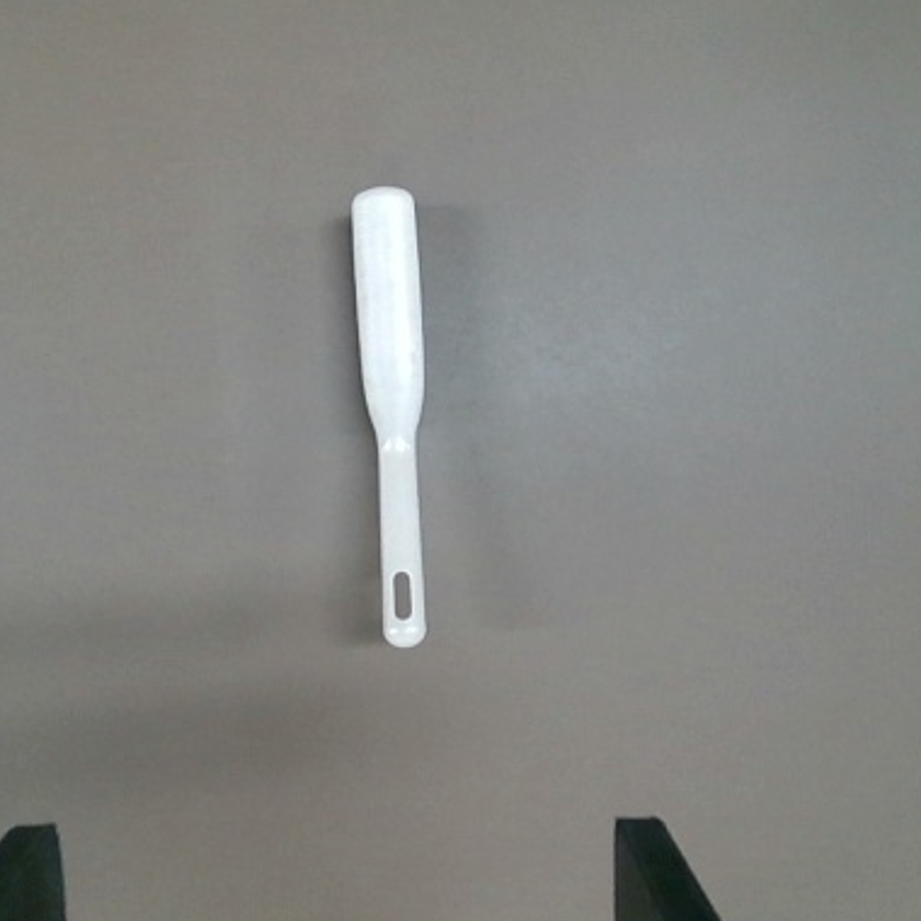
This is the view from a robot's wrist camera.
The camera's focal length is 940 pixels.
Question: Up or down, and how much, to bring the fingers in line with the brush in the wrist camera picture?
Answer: up 64 mm

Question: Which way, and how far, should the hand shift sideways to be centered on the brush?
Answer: right 9 mm

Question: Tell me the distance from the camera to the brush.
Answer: approx. 569 mm

